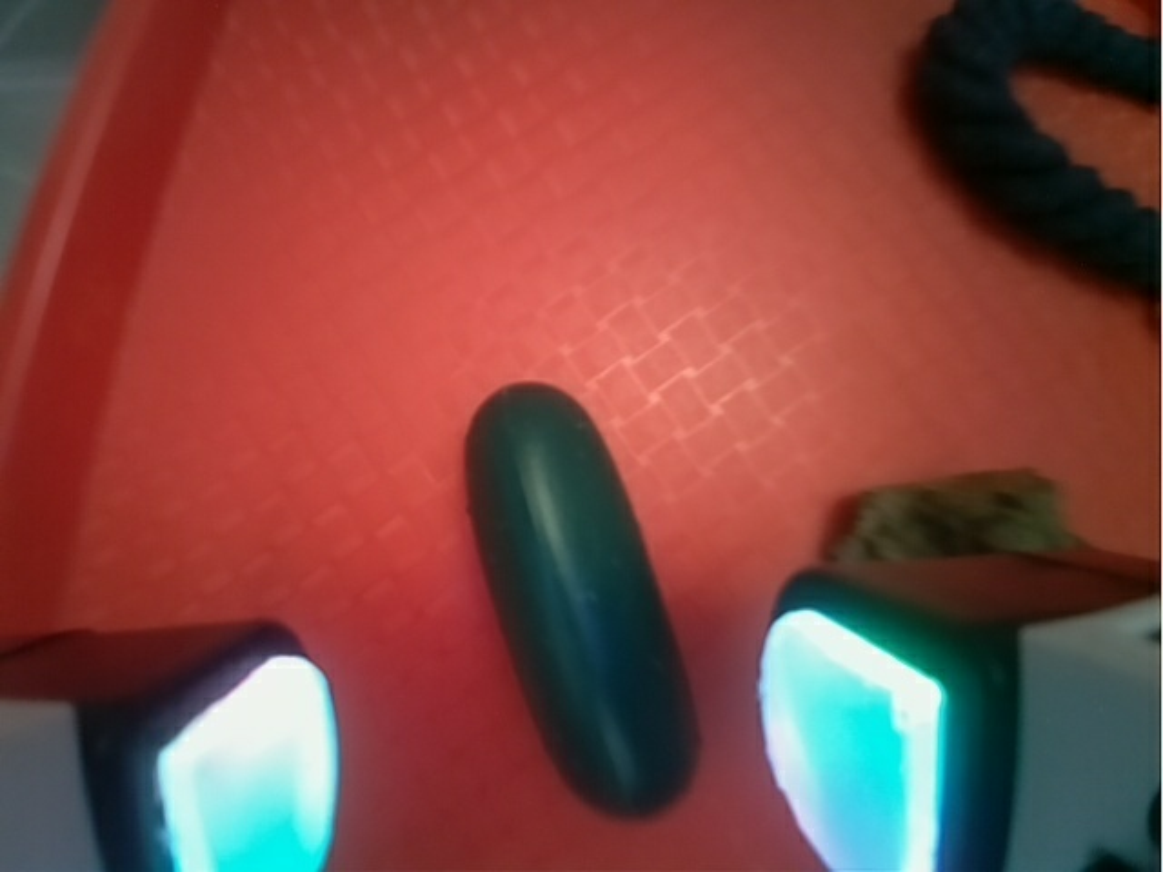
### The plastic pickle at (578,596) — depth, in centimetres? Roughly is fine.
Approximately 9cm.

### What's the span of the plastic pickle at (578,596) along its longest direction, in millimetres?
Approximately 69mm.

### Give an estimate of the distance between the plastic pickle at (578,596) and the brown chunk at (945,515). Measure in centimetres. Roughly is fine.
Approximately 6cm.

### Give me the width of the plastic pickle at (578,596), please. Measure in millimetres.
Approximately 24mm.

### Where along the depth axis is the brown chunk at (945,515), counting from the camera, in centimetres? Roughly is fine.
Approximately 9cm.

